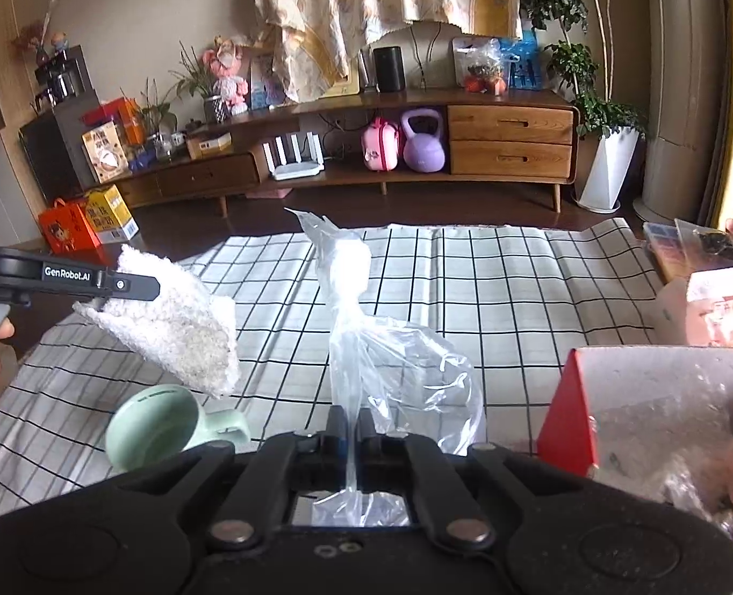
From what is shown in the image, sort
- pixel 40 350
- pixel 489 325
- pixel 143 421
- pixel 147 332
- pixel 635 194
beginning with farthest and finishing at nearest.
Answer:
pixel 635 194 > pixel 40 350 > pixel 489 325 > pixel 143 421 > pixel 147 332

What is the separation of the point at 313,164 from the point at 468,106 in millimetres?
746

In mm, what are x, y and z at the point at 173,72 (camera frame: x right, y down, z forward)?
(-1007, -1220, 1714)

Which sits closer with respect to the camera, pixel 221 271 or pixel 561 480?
pixel 561 480

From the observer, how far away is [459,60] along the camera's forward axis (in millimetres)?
1412

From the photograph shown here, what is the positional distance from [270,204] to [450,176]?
0.884m

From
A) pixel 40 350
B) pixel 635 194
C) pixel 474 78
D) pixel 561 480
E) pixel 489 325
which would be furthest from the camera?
pixel 635 194

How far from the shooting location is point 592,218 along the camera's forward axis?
4.864 feet

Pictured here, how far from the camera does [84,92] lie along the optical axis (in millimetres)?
1739

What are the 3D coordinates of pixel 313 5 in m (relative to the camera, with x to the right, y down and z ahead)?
(-0.212, -1.248, 1.356)

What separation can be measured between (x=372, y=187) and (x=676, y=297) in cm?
168.3

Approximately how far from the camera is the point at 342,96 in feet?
5.353

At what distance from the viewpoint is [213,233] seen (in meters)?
1.780

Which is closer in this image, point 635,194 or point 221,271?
point 221,271

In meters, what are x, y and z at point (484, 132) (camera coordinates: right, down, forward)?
(0.453, -0.636, 1.400)

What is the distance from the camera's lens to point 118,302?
238 millimetres

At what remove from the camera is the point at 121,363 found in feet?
1.387

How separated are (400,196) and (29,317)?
196.6 cm

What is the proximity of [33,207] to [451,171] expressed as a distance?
2.758 meters

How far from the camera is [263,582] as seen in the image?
0.043m

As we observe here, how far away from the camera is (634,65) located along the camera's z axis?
1.184 metres

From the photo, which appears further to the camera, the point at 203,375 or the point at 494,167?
the point at 494,167

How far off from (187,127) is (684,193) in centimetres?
235.6
